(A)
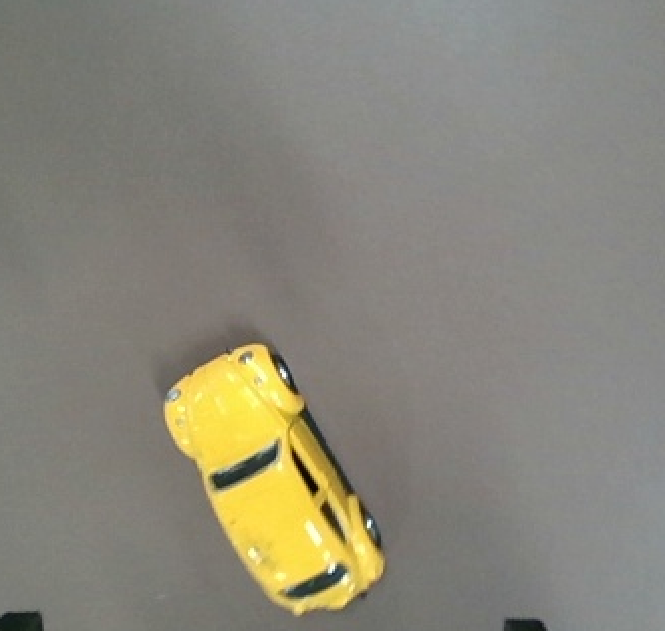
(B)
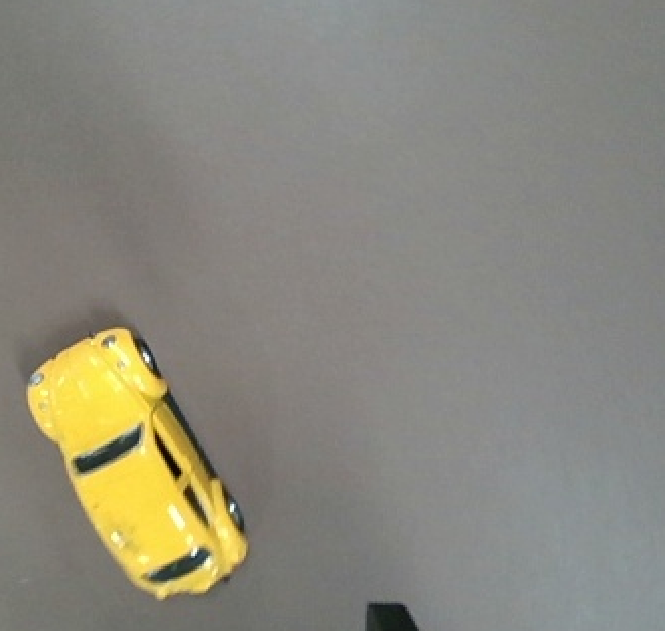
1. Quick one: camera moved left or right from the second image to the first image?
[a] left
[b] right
a
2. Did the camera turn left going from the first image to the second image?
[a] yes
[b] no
b
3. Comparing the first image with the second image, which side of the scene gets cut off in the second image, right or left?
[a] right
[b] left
b
